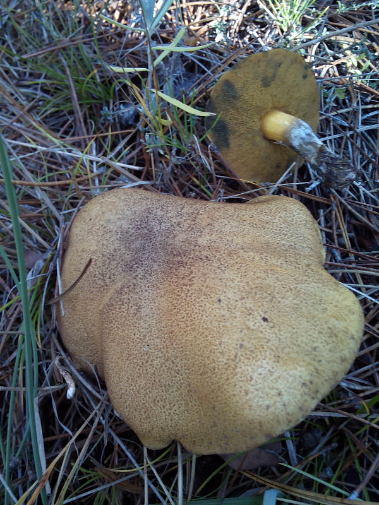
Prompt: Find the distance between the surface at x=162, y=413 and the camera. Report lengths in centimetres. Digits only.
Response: 16.7

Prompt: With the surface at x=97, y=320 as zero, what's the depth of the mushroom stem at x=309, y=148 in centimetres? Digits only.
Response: 3.3

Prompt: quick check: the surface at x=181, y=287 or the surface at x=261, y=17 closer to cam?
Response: surface at x=181, y=287

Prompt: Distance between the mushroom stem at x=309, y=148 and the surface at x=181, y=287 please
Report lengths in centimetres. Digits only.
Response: 10.2

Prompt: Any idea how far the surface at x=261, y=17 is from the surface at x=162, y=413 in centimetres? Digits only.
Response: 23.0

